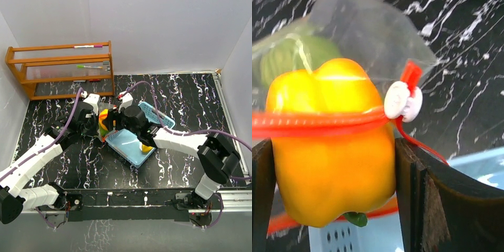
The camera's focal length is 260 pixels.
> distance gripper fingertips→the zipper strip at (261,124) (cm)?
5.6 cm from the fingertips.
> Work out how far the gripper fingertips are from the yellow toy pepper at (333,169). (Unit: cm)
3.6 cm away.
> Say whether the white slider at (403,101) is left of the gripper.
Nope
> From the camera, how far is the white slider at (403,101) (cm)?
Around 11.5 cm.
